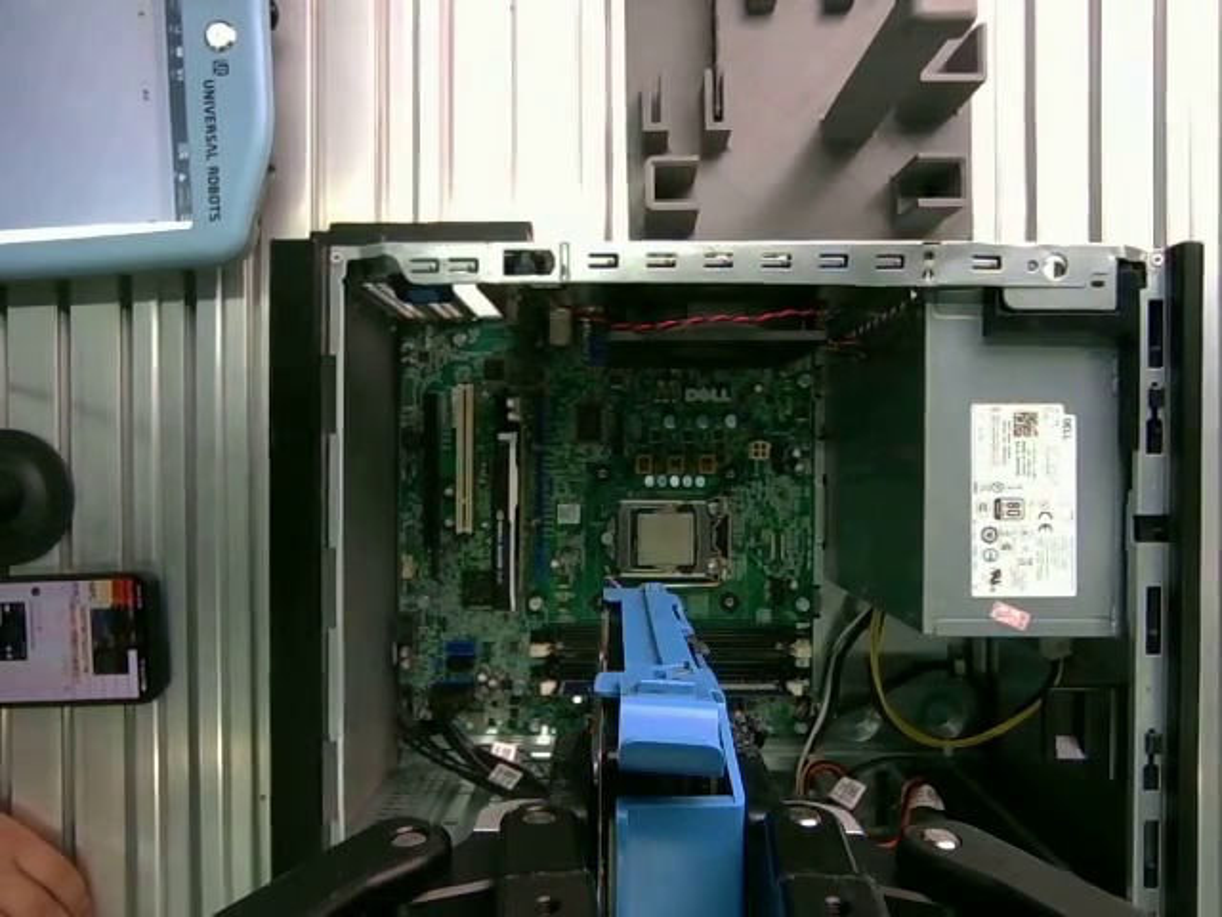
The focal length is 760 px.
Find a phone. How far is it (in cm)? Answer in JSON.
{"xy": [83, 639], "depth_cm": 44.9}
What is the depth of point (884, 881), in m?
0.11
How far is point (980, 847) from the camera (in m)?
0.10
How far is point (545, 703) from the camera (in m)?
0.44
